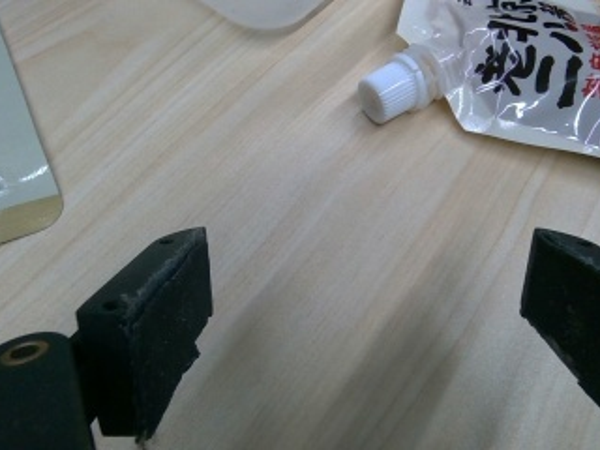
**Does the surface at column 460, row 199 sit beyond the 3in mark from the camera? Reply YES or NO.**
YES.

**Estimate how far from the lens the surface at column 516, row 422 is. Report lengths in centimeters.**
10.9cm from the camera.

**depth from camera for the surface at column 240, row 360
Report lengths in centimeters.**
Somewhere near 11.7cm.

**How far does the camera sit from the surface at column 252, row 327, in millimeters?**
121mm or so.

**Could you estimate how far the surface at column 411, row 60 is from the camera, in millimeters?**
That's 140mm.

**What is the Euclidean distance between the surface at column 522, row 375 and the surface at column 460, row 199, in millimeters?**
Approximately 59mm.

